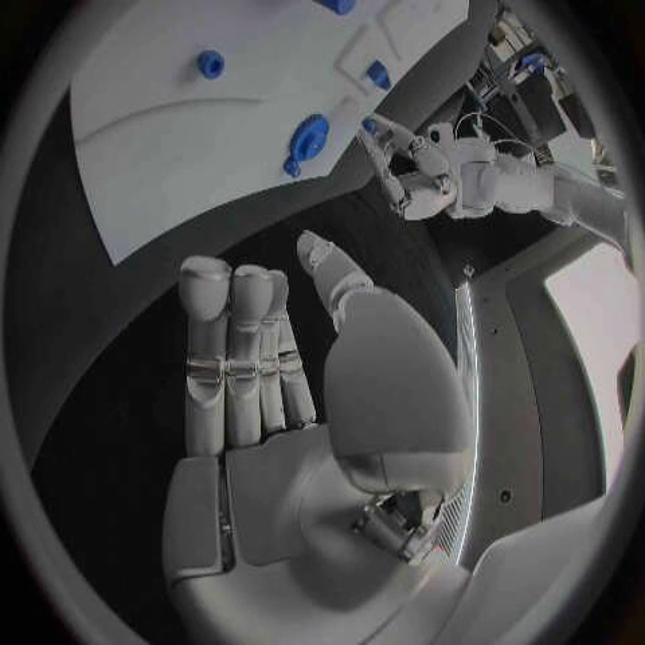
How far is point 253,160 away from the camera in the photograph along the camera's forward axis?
0.17 meters

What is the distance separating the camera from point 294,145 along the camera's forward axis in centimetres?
18.5

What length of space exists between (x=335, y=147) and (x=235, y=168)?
0.21 meters

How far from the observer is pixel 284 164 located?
21.5cm

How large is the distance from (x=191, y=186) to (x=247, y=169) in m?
0.07

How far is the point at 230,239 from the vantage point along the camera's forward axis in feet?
0.93

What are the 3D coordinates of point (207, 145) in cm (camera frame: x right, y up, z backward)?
(-9.5, 12.2, -11.1)

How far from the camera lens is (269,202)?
294 millimetres

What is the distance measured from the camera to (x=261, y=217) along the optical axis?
314mm

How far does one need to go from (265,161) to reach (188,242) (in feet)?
0.43

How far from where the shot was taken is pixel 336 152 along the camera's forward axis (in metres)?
0.30

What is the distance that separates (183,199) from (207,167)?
0.04 meters

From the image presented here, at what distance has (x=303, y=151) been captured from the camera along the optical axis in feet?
0.65

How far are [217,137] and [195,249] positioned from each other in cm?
14.9

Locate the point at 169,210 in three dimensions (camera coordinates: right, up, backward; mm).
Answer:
(-142, 86, -127)

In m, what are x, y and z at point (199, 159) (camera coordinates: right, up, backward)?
(-0.104, 0.115, -0.115)

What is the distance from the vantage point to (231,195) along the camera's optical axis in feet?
0.62

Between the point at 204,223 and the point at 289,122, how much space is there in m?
0.15
